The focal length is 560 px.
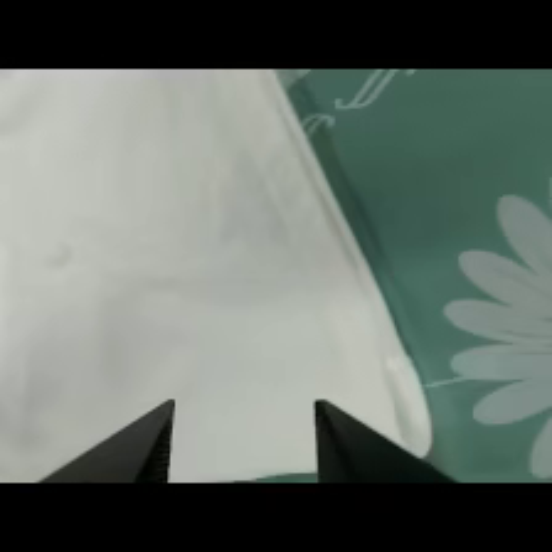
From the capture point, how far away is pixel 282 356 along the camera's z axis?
292 mm

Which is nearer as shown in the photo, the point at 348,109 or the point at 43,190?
the point at 348,109

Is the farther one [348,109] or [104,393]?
[104,393]

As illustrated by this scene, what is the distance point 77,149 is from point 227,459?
20.8 centimetres

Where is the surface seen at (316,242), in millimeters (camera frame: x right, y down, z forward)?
(35, -29, 259)

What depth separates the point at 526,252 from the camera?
206 mm

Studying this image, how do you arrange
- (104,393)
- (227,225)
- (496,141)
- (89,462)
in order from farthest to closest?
(104,393), (227,225), (496,141), (89,462)

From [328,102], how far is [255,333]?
0.401ft

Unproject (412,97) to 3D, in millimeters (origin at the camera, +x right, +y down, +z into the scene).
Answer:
(65, -79, 212)

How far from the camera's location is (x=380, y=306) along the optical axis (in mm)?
248

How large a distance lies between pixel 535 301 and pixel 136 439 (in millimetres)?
153

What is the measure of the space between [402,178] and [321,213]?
40 mm

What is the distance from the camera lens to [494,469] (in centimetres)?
23.8

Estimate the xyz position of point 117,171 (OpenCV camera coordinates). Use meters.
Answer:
(-0.071, -0.078, 0.326)

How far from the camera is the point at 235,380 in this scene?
0.318m

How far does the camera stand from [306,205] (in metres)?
0.256

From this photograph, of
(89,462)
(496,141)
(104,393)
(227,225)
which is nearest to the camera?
(89,462)

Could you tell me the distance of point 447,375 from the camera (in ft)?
0.786

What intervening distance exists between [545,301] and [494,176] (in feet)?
0.163

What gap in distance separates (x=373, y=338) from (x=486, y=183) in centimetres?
8.3

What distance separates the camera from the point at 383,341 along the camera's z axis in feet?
0.829

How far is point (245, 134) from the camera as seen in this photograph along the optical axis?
0.865ft

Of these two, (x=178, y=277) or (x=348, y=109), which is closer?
(x=348, y=109)
